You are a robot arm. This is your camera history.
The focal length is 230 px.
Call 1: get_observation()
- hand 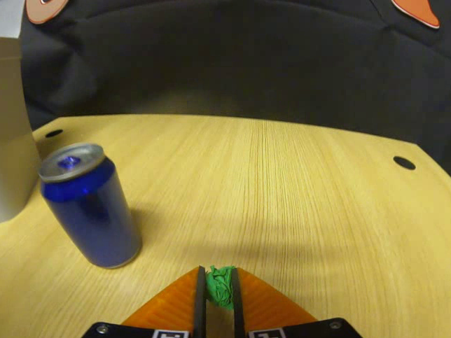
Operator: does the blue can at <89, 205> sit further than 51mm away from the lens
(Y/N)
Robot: Y.
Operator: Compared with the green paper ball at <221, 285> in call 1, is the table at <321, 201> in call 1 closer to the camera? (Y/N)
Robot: N.
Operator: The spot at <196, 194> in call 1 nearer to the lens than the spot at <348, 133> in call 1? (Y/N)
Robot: Y.
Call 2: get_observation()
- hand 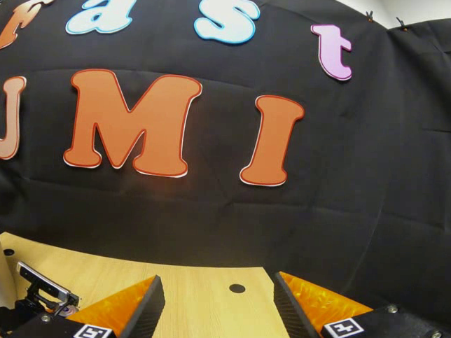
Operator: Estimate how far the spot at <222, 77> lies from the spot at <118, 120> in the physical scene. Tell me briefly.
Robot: Best guess: 305mm.
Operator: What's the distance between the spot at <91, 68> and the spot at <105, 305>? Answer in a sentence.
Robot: The distance is about 624mm.
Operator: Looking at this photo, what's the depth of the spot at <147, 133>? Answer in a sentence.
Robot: Its depth is about 545mm.
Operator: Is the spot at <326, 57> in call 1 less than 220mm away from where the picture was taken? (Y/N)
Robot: N.
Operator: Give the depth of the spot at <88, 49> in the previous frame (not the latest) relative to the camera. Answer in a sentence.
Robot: The spot at <88, 49> in the previous frame (not the latest) sits about 382mm away.
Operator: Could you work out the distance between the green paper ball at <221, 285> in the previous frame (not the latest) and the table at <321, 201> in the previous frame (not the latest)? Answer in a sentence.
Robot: I get 194mm.
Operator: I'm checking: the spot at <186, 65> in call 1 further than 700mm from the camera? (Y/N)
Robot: N.
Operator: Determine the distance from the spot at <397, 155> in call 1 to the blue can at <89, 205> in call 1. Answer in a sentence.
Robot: The distance is about 548mm.
